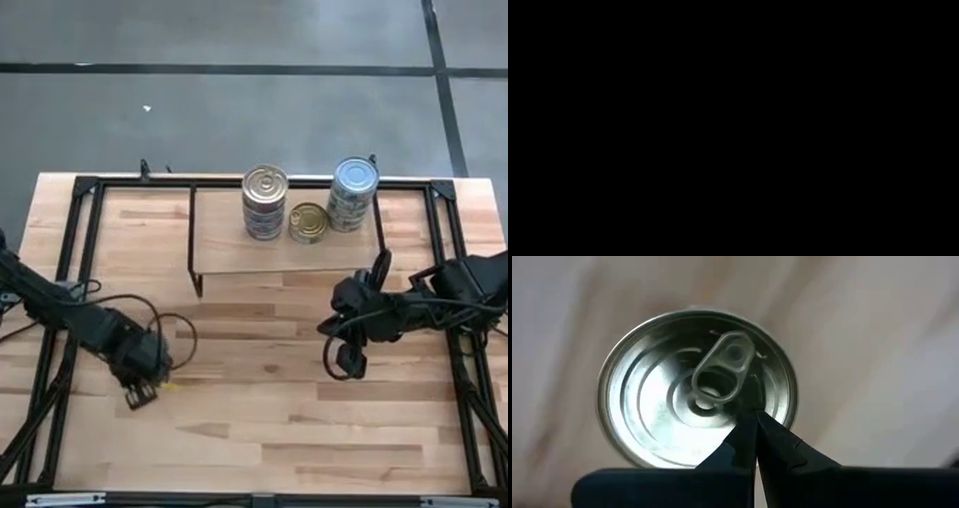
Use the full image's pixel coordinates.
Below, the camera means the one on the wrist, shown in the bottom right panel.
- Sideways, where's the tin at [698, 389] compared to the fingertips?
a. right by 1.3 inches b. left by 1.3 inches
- b.
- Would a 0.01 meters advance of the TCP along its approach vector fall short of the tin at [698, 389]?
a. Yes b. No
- a.
